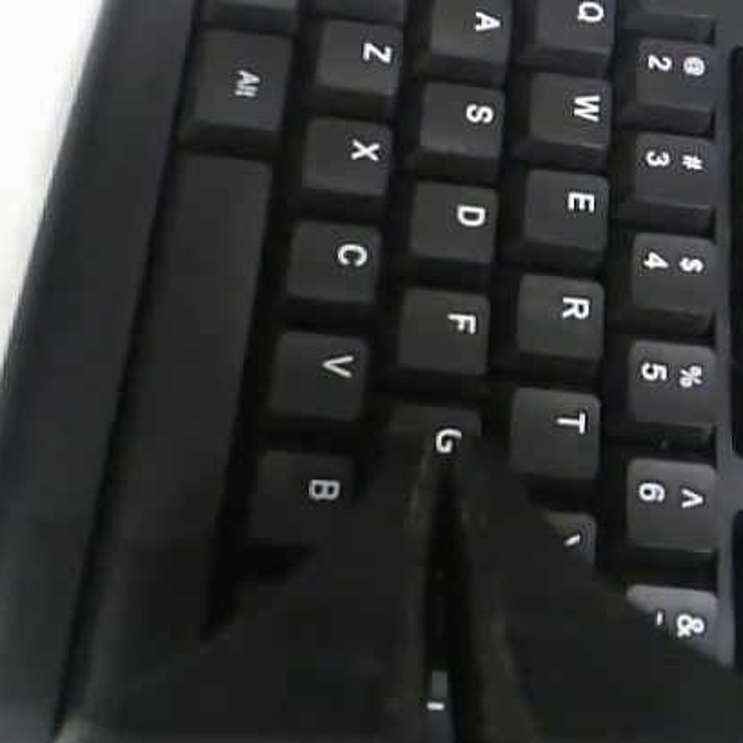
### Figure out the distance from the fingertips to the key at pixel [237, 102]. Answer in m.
0.081 meters

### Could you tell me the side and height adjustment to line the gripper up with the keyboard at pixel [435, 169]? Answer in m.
left: 0.000 meters, up: 0.041 meters

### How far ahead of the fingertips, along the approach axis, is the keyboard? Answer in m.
0.050 meters

